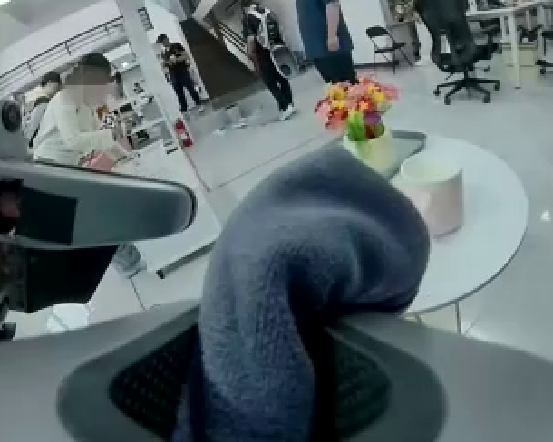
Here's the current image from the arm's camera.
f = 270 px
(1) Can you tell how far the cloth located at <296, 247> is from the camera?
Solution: 84 mm
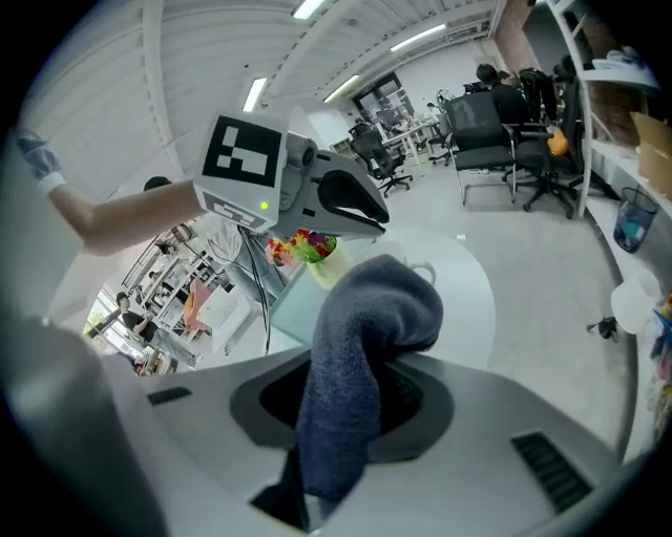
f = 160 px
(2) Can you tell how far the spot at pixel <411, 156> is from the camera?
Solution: 2877 mm
